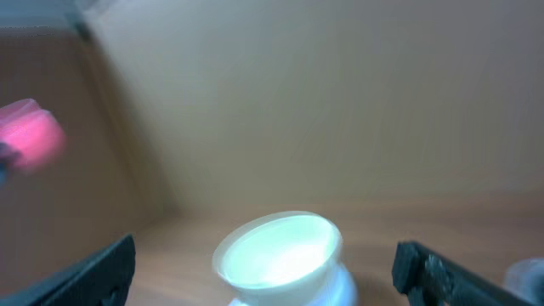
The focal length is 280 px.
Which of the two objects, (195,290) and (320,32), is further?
(320,32)

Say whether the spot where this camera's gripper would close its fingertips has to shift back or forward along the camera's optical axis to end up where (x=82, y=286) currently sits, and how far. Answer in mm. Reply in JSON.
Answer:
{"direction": "back", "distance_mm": 26}

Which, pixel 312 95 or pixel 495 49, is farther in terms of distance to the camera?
pixel 312 95

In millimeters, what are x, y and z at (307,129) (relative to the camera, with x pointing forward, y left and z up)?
(685, -94, 57)

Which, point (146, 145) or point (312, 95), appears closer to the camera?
point (312, 95)

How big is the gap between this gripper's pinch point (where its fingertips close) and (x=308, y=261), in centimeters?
37.1

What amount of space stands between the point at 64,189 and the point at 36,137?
0.661m

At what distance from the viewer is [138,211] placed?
1.009 m

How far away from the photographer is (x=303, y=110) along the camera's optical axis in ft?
2.210

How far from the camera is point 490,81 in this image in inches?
18.29

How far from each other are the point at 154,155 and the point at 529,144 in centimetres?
107.0

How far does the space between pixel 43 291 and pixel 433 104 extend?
60.0 cm

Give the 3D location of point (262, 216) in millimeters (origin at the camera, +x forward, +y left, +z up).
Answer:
(788, 20, -182)

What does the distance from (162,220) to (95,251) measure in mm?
230

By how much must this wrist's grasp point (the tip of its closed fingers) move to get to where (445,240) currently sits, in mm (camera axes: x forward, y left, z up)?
(355, -291, -111)

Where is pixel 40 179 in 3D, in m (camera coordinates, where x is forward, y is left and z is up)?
(0.791, 0.663, -0.079)

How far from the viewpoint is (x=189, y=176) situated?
39.37 inches

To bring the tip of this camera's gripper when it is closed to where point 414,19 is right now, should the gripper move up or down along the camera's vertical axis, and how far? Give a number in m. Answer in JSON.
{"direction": "up", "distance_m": 0.274}

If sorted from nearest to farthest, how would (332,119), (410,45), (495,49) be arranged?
1. (495,49)
2. (410,45)
3. (332,119)

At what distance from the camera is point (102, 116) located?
941mm

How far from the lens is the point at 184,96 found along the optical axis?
0.879 metres

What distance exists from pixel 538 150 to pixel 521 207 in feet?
0.330

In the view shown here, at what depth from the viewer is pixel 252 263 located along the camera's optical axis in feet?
1.425

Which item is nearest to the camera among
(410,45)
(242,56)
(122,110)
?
(410,45)

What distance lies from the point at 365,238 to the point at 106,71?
994mm

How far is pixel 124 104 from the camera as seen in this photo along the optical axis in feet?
3.345

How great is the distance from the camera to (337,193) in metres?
0.697
